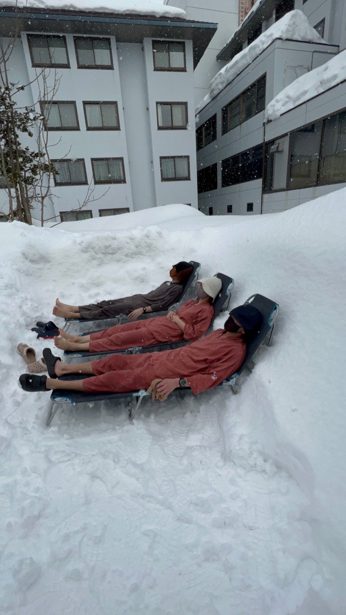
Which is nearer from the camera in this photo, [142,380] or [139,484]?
[139,484]

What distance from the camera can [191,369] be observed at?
2.71m

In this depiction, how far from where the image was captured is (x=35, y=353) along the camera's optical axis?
324 centimetres

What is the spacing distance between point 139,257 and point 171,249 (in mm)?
641

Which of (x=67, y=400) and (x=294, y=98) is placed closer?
(x=67, y=400)

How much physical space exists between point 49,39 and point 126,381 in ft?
49.6

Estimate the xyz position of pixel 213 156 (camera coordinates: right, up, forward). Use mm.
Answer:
(2619, 9671, 17953)

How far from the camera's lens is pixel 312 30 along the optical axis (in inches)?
441

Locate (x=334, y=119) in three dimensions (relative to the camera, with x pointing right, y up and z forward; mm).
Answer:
(5270, 6121, 9117)

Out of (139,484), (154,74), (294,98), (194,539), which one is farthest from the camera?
(154,74)

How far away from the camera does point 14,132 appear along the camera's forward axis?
22.2ft

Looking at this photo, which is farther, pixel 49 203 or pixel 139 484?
pixel 49 203

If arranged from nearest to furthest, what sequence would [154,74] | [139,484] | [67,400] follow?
[139,484] → [67,400] → [154,74]

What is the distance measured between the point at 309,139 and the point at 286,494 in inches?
471

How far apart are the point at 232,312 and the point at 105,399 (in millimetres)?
1475

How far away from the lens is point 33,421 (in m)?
2.57

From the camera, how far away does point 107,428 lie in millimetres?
2607

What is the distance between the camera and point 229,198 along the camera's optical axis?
16.3m

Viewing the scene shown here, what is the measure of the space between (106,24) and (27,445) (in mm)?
15269

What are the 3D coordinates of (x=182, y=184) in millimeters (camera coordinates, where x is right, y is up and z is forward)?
(485, 6141, 13961)

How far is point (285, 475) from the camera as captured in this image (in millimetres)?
2053

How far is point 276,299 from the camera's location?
3.15m

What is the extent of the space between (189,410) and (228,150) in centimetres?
1680
